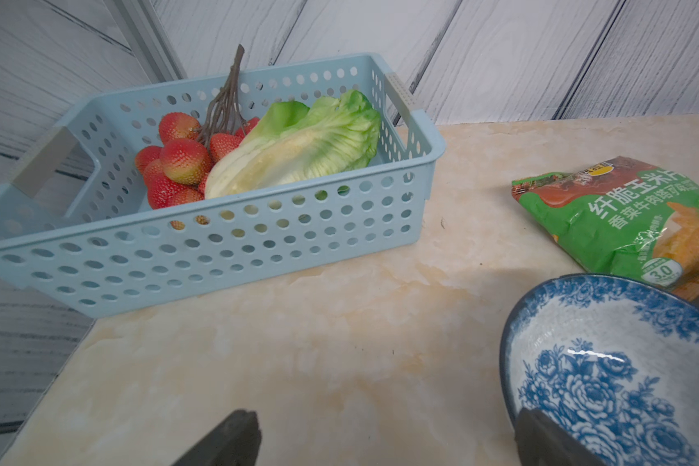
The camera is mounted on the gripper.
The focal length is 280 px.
### The green snack bag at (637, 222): how far above or below the gripper axis, as the wrist camera sees it? (in centimeters)
up 2.3 centimeters

### In image terms, is the green snack bag left of the end effector? (Y/N)
N

### What distance is the blue-floral bowl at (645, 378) from the camera at? (in centimeters)
~15.4 centimeters

